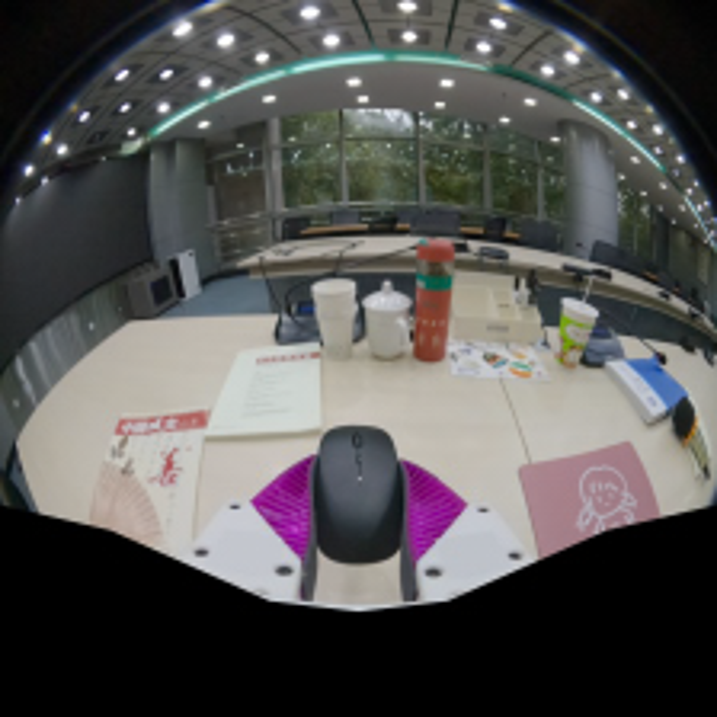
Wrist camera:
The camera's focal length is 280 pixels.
**depth of the spot at 507,494
A rough figure will do.**
Around 27cm

**Let me know how far beyond the spot at 347,299 the spot at 328,267 sits along the viewing direction. A rough figure will do.**
Around 113cm

**In this image, which is closer: the spot at 459,363 or the spot at 161,267?**
The spot at 459,363

**From where the camera stands, is the spot at 520,532 or the spot at 196,235 closer?**
The spot at 520,532

